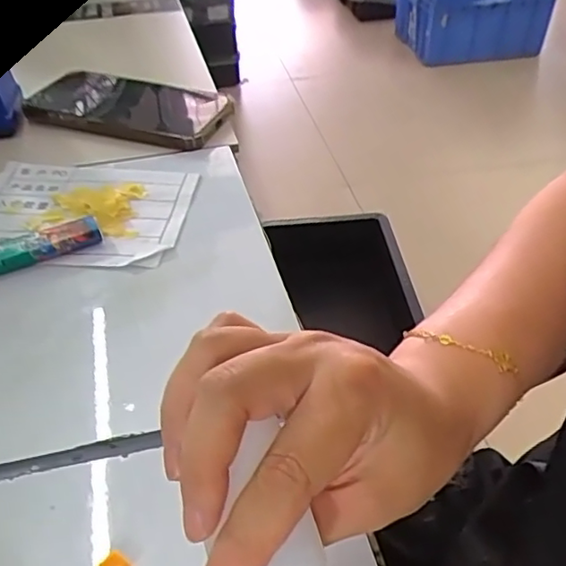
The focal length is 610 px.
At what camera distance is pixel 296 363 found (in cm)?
18.6

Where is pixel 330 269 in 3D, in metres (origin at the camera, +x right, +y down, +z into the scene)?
(0.110, -0.032, 1.390)

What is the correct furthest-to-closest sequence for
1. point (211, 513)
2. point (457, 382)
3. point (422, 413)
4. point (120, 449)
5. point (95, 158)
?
point (95, 158) → point (120, 449) → point (457, 382) → point (422, 413) → point (211, 513)

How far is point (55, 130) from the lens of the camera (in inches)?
19.45

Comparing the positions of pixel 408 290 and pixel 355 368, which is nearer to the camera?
pixel 355 368

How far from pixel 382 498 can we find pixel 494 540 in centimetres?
17.3

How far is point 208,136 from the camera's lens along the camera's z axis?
46.8cm

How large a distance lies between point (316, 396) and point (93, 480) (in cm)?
12.6

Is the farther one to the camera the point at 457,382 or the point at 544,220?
the point at 544,220

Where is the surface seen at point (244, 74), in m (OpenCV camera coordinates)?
(-0.159, -0.871, 2.539)

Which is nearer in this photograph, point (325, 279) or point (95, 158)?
point (95, 158)

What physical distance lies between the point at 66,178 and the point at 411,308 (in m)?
1.18

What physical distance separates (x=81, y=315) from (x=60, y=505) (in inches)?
4.55

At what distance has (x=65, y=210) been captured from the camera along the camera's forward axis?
15.93 inches

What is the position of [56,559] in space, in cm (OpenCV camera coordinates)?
(-8.6, 10.5, 23.0)

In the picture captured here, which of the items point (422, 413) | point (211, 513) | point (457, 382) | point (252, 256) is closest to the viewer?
point (211, 513)

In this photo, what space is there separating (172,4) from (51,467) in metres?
0.64

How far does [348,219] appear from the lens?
1.36m

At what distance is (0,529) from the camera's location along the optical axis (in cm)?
23.8

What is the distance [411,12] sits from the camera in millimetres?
2399

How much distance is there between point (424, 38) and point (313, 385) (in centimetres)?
254.2

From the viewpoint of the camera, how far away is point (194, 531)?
172 mm

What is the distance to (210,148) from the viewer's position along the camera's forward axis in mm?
460
